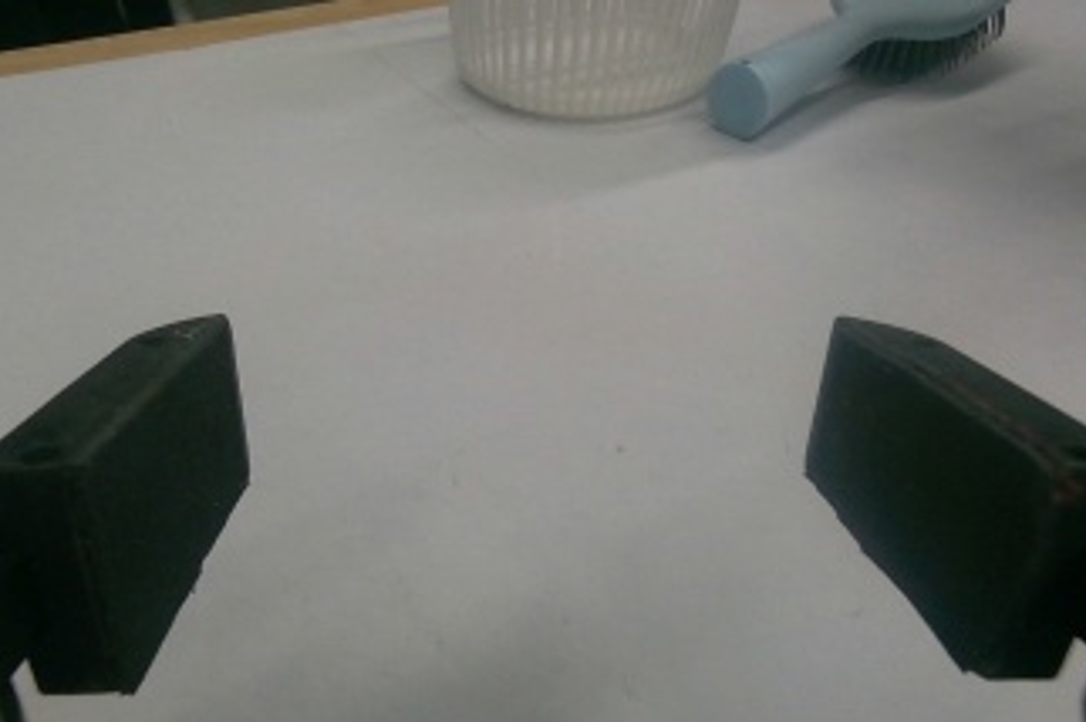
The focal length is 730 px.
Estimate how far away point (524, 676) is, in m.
0.14
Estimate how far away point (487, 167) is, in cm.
28.7
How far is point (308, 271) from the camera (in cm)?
23.4
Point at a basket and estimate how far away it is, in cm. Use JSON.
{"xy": [561, 59], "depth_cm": 29.4}
